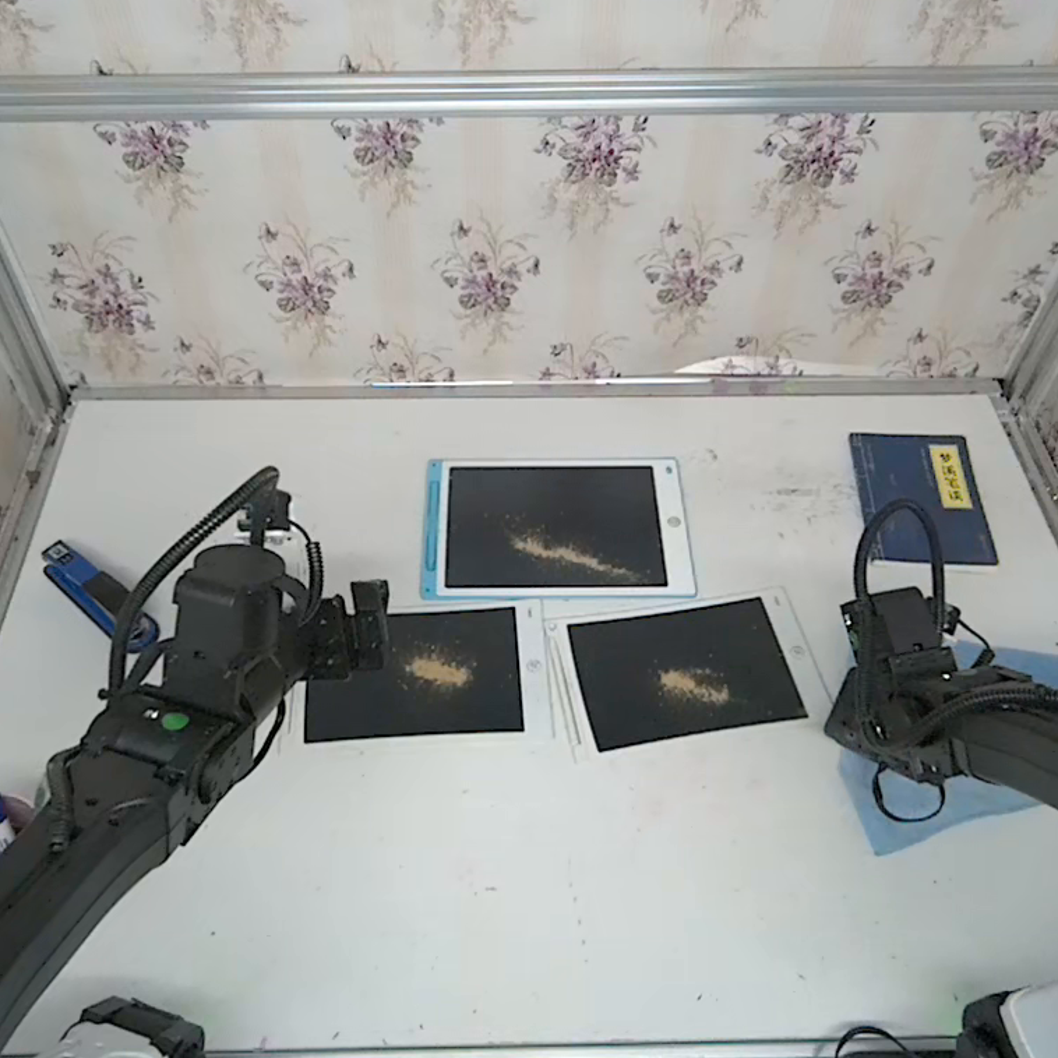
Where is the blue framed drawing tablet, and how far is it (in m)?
(496, 531), 1.098 m
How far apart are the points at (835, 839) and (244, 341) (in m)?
0.85
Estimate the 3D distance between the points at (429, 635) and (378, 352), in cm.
39.1
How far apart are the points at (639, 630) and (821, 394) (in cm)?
42.0
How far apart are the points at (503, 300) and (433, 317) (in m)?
0.09
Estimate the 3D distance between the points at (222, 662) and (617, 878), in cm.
43.3
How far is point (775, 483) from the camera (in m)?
1.15
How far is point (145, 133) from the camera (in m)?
1.02
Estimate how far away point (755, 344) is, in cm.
126.2
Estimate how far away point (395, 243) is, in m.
1.14
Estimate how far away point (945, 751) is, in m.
0.67
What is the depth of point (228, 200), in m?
1.09
